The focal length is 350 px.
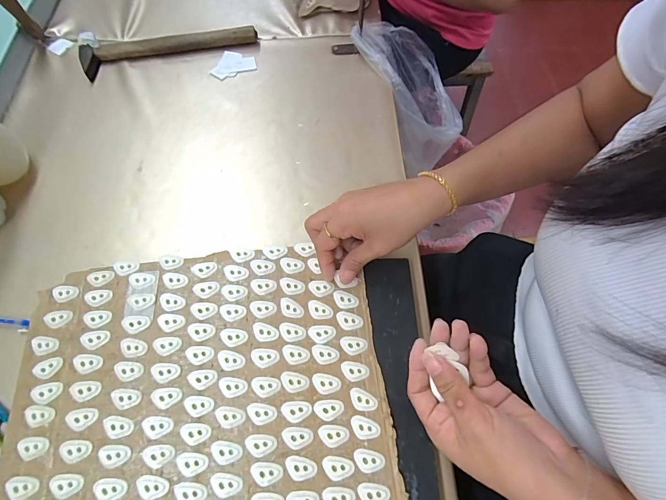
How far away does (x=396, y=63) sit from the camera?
57.8 centimetres

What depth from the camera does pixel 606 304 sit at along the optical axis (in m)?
0.201

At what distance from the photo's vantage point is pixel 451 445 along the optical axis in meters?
0.256

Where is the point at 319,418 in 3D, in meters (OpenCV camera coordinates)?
(-0.012, 0.147, 0.307)

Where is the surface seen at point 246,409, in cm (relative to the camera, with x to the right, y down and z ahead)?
(-7.6, 13.9, 30.7)

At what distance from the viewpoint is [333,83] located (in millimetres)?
516

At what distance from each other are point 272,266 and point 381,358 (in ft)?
0.465

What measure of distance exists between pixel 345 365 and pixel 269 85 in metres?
0.405

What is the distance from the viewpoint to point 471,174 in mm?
320

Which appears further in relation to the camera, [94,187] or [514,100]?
[514,100]

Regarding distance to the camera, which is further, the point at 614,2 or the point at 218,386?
the point at 614,2

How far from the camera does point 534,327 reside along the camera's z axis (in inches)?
13.24

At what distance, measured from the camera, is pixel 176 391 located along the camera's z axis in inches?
12.25

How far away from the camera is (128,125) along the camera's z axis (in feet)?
1.557

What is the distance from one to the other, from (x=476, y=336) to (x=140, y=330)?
29.7cm

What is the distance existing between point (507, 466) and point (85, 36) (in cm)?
70.1

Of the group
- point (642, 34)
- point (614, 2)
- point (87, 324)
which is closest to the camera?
point (642, 34)

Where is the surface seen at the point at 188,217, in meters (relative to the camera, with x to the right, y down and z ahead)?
(-0.169, -0.038, 0.411)

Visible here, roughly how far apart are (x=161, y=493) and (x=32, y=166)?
1.347 ft

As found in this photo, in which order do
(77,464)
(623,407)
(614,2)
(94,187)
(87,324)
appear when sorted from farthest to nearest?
(614,2)
(94,187)
(87,324)
(77,464)
(623,407)

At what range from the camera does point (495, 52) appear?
1747 mm

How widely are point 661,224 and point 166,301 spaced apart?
374 millimetres

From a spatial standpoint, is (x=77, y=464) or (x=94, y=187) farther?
(x=94, y=187)
